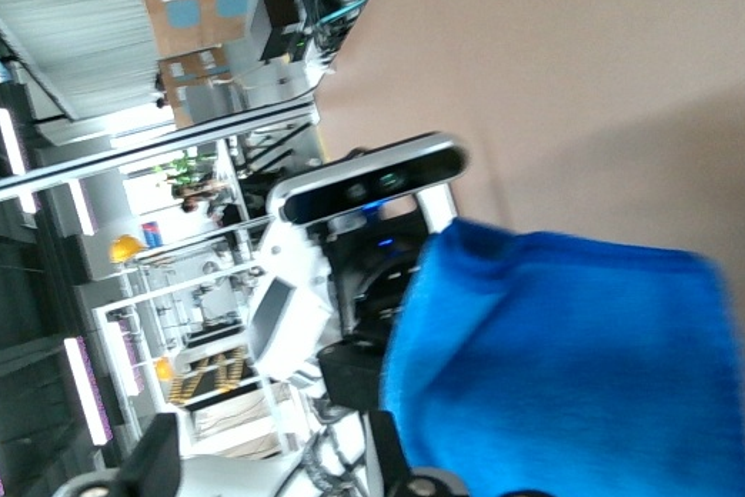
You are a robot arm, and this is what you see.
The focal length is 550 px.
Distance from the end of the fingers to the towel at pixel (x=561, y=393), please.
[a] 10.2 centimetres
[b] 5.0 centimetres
a
